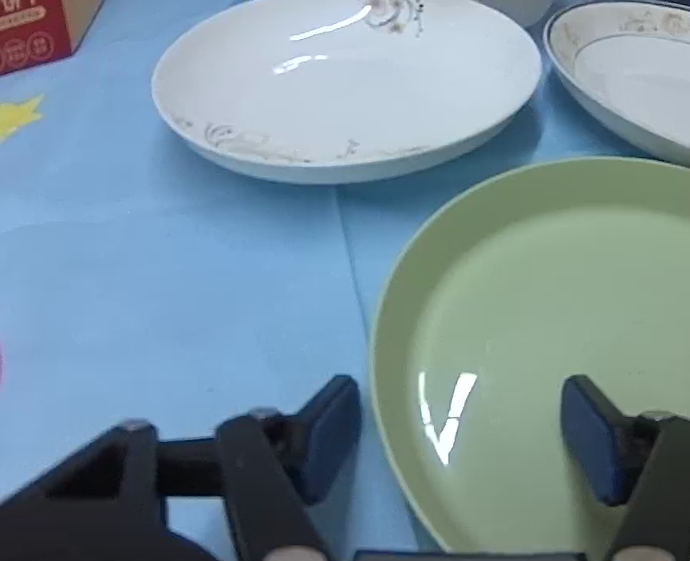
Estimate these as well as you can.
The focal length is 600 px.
the spot at (114,417) observed depth (m) ... 0.169
depth at the spot at (271,320) (m) ... 0.192
range to the spot at (525,1) (m) ... 0.296
sensor-to-spot at (263,365) distance (m) ... 0.180
the spot at (426,189) distance to camera (m) ... 0.232
the spot at (196,261) depth from viewpoint (m) ... 0.212
depth at the spot at (616,211) (m) ... 0.206
est. distance the spot at (271,320) to the spot at (525,1) (m) ... 0.232
